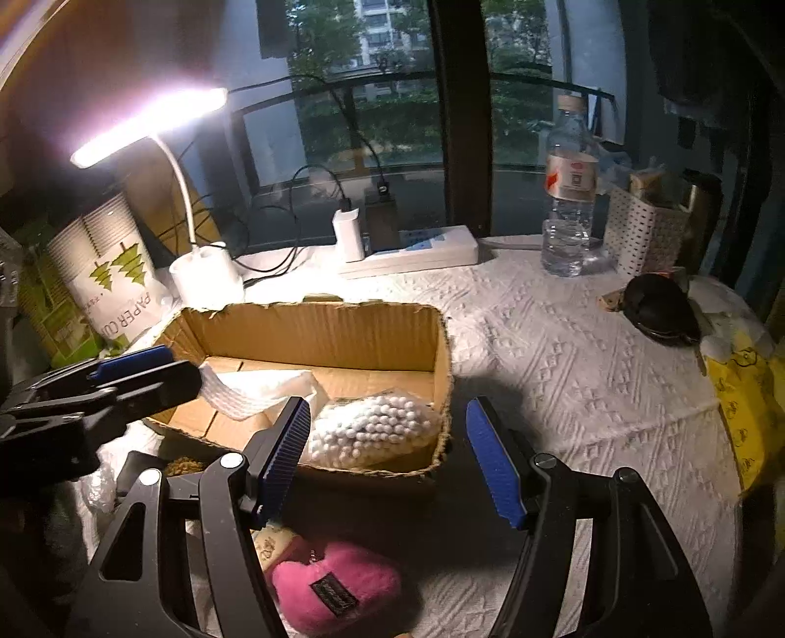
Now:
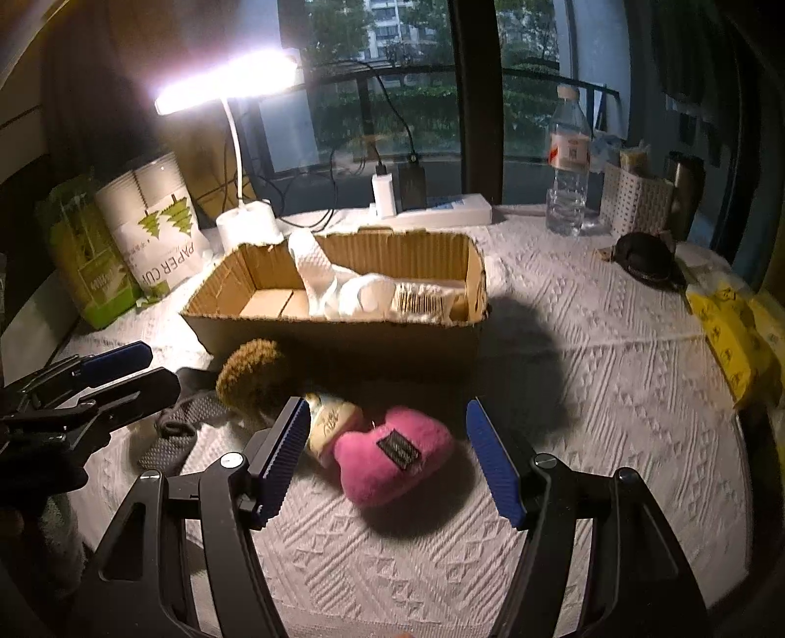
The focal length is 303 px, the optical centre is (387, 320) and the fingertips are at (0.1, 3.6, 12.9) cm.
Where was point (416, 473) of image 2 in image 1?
[353, 617]
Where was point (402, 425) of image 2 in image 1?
[339, 568]
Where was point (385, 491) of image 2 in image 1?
[322, 628]
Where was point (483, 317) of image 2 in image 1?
[438, 462]
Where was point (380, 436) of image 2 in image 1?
[315, 578]
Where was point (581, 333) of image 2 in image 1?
[575, 424]
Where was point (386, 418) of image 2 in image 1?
[326, 553]
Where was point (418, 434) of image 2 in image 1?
[357, 580]
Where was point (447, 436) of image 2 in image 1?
[393, 578]
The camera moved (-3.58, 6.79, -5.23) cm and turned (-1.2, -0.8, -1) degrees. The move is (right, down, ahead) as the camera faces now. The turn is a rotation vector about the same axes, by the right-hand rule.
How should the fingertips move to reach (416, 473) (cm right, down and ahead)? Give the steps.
Same point in image 1: (353, 617)
Lens distortion: too large to triangulate
Depth by eye ≈ 15.8 cm
Right of the camera ≈ 1.6 cm
Down from the camera ≈ 8.8 cm
Offset = (right, down, depth) - fingertips = (1.6, 8.8, 15.8) - (0.1, 3.6, 12.9) = (1.5, 5.2, 2.9) cm
If I closed now, would that point be between the fingertips? no
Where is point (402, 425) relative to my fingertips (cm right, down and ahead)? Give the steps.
Same point in image 1: (339, 568)
Lens distortion: too large to triangulate
Depth by eye ≈ 17.9 cm
Right of the camera ≈ 0.9 cm
Down from the camera ≈ 6.4 cm
Offset = (right, down, depth) - fingertips = (0.9, 6.4, 17.9) - (0.1, 3.6, 12.9) = (0.8, 2.8, 5.0) cm
If I closed now, would that point be between the fingertips? no
